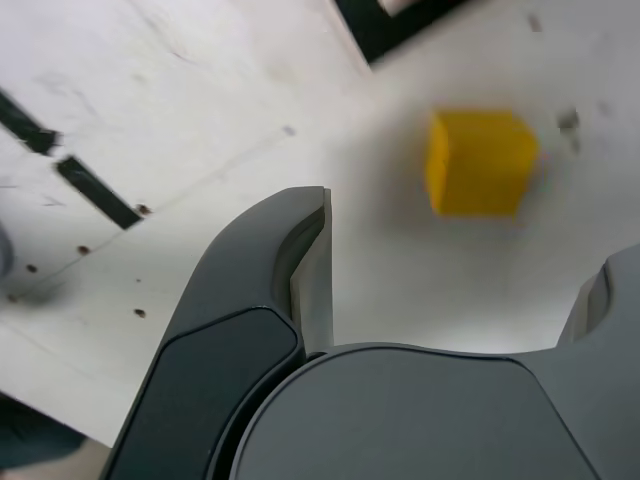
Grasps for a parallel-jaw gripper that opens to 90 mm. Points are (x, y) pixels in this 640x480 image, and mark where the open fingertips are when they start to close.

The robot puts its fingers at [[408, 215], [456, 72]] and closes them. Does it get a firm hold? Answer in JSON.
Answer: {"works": true}

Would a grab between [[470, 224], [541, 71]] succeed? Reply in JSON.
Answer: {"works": true}

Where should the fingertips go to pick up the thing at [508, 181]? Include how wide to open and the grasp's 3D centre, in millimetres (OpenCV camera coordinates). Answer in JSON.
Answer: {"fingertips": [[389, 158], [546, 163]], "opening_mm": 83, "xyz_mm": [81, -42, 207]}

